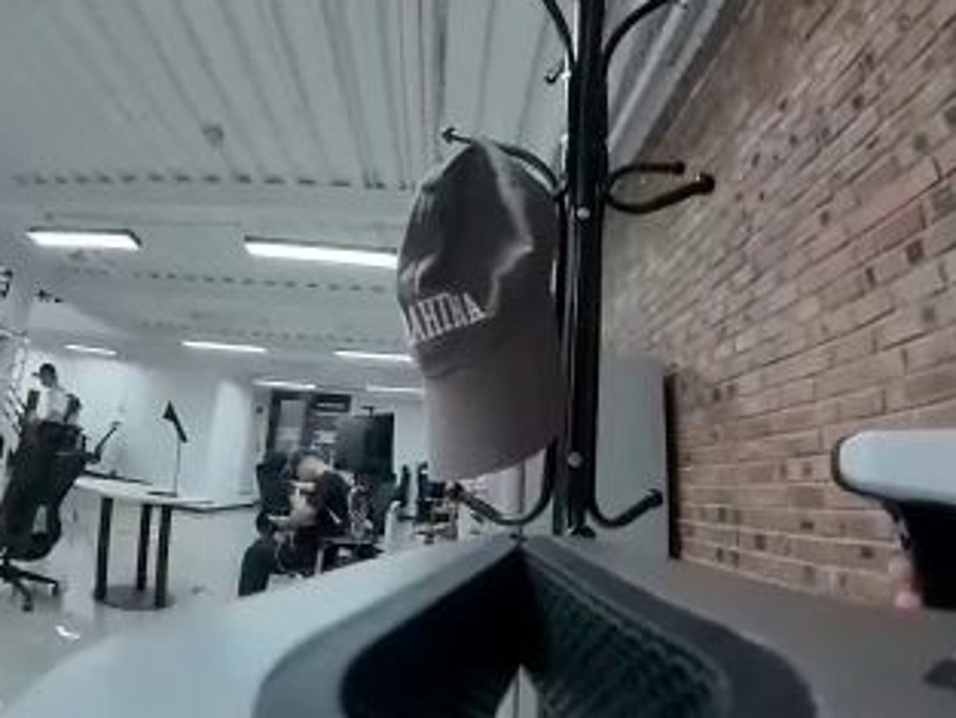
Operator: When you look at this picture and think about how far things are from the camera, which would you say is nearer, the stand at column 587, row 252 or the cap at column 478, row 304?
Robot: The cap.
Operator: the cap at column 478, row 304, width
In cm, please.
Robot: 12 cm.
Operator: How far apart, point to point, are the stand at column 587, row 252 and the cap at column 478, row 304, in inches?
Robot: 7 in.
